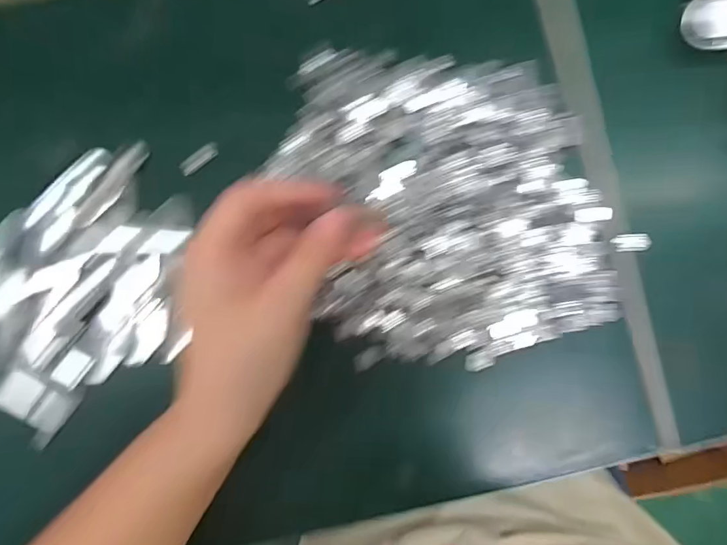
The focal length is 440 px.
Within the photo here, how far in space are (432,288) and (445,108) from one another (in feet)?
0.41

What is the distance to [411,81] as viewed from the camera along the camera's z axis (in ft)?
0.98

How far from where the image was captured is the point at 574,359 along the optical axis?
1.598 ft

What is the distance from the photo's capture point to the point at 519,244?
11.41 inches

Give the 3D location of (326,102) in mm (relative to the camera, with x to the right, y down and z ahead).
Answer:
(-25, -121, 304)

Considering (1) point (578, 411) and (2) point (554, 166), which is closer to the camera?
(2) point (554, 166)

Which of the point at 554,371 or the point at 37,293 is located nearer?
the point at 37,293

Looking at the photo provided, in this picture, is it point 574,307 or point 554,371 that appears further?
point 554,371

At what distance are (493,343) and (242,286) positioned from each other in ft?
0.55

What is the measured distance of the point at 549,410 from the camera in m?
0.49

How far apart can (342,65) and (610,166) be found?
7.95 inches

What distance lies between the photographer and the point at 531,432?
0.50 meters

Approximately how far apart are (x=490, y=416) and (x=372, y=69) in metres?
0.40

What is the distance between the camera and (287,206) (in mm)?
231

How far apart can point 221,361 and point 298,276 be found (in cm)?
4.8

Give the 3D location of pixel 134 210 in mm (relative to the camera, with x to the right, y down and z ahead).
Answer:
(-152, -43, 313)

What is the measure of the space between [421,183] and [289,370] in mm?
147

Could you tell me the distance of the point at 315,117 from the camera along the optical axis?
0.30m

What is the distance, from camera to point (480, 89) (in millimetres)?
292

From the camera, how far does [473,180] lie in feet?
0.96

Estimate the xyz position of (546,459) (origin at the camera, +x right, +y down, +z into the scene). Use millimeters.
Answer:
(203, 203, 485)
